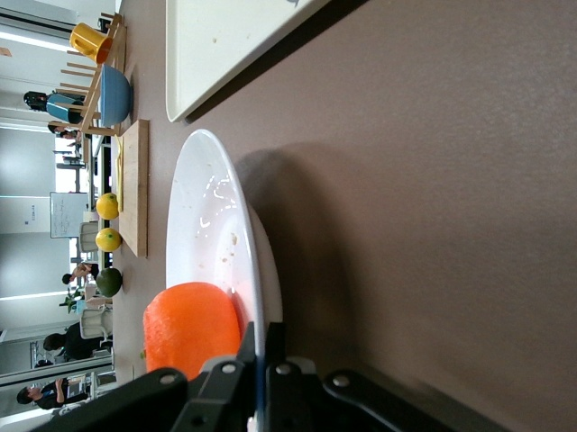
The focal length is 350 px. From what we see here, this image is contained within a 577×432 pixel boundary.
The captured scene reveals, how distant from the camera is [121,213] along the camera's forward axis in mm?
833

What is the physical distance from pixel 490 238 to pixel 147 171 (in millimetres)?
601

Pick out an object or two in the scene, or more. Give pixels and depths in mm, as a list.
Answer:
- orange (189, 328): 182 mm

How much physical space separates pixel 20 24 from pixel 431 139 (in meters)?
1.437

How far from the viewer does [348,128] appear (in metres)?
0.156

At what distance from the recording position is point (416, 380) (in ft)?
0.410

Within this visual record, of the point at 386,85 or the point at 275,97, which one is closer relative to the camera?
the point at 386,85

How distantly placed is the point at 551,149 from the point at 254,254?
10.0 centimetres

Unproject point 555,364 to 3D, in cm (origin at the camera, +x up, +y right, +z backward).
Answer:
(-3.8, 6.8, -8.8)

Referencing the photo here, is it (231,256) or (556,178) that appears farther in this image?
(231,256)

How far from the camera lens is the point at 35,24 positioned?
1095 mm

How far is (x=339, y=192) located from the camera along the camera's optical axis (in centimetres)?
16.1

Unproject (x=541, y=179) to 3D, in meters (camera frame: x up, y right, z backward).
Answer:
(0.010, 0.066, -0.091)

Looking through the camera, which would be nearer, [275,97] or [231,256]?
[275,97]

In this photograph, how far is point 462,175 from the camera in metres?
0.110

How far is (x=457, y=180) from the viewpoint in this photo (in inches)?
4.41

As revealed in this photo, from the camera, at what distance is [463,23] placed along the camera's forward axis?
0.110 m

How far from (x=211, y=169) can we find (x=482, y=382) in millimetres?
186
